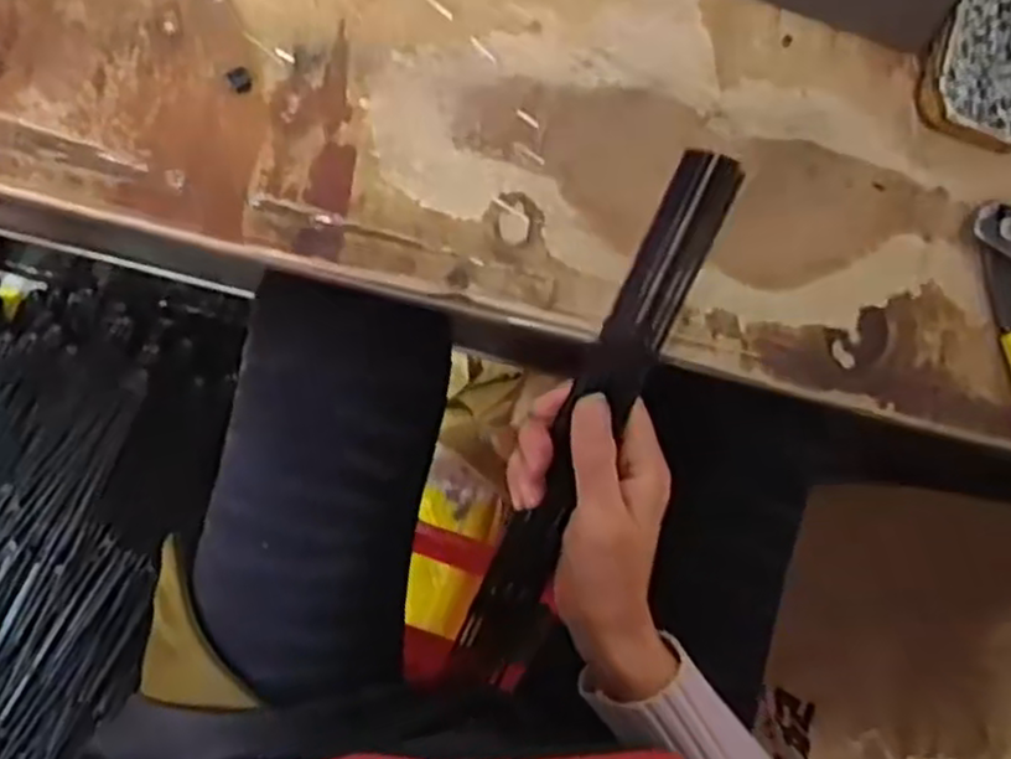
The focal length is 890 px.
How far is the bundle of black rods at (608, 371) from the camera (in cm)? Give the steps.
Endpoints: (716, 155), (477, 684)
True size ~ 29.4 cm
Size in the image = sqrt((716 - 477)**2 + (684 - 155)**2) = 580 px
Distance = focal length * true size / size in the image = 890 * 29.4 / 580 = 45.1 cm
